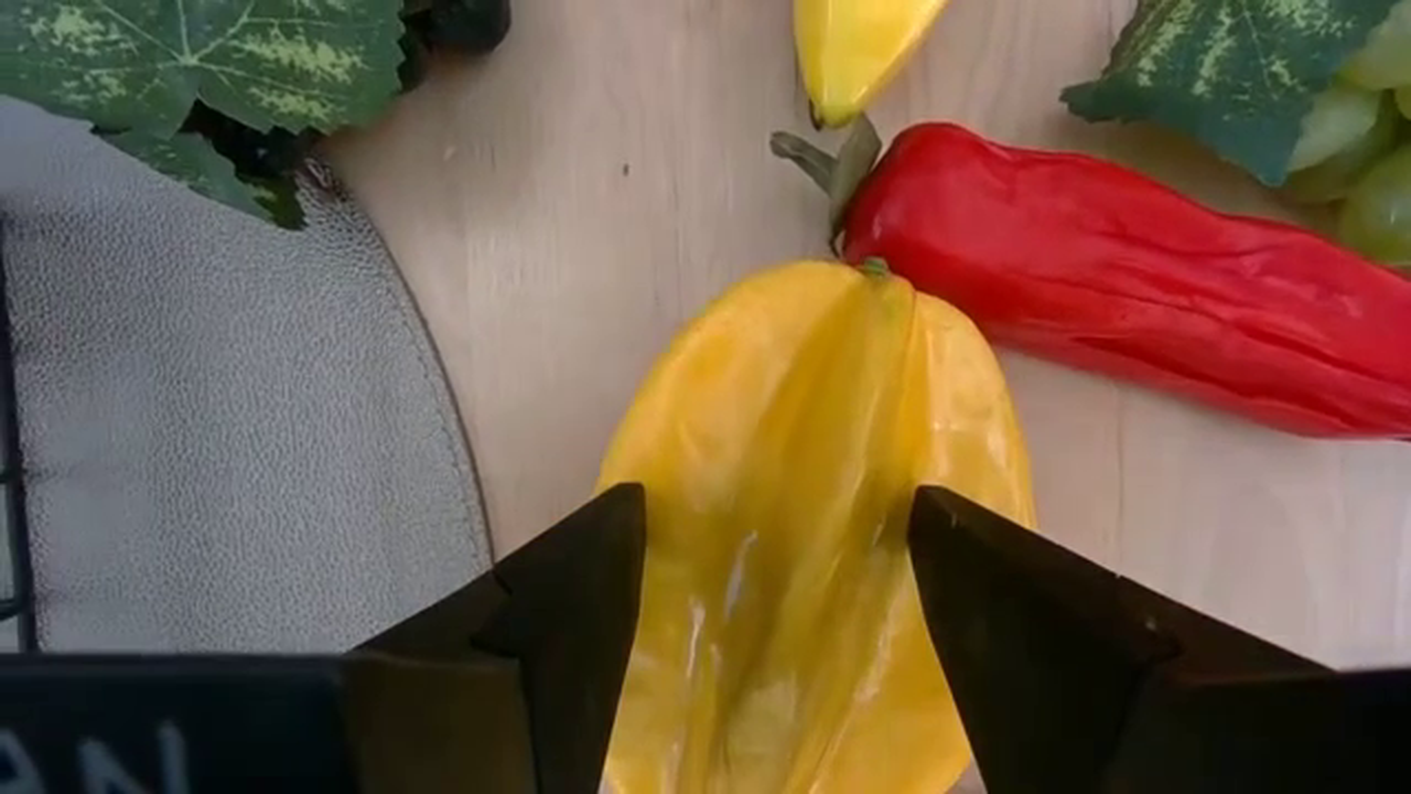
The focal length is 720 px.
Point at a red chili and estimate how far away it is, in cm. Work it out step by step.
Pixel: (1103, 263)
Edges: (1068, 364), (1127, 167)
Apparent span = √((1127 − 1068)² + (364 − 167)²) = 206 px
True span ≈ 3.6 cm
Depth = focal length × true span / apparent span = 720 × 3.6 / 206 = 12.6 cm
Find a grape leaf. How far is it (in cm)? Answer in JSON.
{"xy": [199, 65], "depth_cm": 11.0}
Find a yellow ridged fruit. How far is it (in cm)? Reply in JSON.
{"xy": [805, 442], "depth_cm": 10.8}
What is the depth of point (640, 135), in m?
0.165
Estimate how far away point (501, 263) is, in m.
0.166
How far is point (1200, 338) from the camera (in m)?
0.125
